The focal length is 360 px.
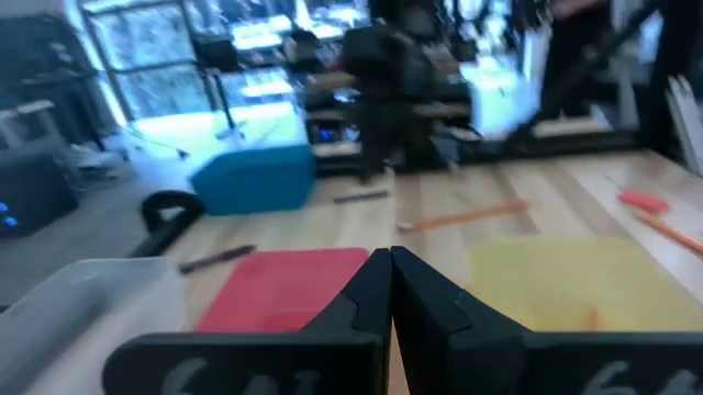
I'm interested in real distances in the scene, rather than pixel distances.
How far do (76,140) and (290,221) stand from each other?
4157 mm

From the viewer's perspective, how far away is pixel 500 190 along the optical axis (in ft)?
1.71

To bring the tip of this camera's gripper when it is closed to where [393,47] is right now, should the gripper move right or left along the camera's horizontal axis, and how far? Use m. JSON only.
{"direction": "right", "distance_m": 0.023}

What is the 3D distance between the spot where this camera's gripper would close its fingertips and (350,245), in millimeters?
341

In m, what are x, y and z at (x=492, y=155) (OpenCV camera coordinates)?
(0.233, -0.078, 0.601)

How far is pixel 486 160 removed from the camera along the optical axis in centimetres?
60.7

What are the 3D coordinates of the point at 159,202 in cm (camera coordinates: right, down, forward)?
(-31.5, 0.2, 57.1)

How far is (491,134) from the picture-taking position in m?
0.65

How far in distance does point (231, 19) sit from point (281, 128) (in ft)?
4.29

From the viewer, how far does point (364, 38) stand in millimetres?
309

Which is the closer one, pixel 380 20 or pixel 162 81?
pixel 380 20

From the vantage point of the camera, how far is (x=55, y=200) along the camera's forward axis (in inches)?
109.27

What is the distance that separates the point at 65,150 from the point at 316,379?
3.89 meters

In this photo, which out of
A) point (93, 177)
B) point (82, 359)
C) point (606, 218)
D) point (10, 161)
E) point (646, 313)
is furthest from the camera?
point (93, 177)

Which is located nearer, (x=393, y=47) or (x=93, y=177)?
(x=393, y=47)

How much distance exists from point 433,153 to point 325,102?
0.30 meters

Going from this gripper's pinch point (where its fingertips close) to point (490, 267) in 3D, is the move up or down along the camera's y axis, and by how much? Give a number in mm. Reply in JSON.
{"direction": "down", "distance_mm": 45}

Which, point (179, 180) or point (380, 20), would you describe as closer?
point (380, 20)

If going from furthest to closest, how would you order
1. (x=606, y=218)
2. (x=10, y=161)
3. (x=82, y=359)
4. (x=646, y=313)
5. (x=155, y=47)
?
(x=155, y=47) > (x=10, y=161) > (x=606, y=218) > (x=82, y=359) > (x=646, y=313)

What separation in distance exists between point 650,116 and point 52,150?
3.63 meters

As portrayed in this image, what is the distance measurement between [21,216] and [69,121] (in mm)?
1400

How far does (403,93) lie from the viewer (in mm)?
342

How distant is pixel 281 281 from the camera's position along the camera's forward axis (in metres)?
0.34

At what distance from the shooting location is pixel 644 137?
559mm

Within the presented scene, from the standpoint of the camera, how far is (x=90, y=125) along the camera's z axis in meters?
3.68

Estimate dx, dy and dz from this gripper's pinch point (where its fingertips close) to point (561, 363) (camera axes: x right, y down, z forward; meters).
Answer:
(0.011, -0.003, -0.074)

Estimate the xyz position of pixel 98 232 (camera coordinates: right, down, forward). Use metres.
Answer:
(-1.824, 0.221, 2.502)
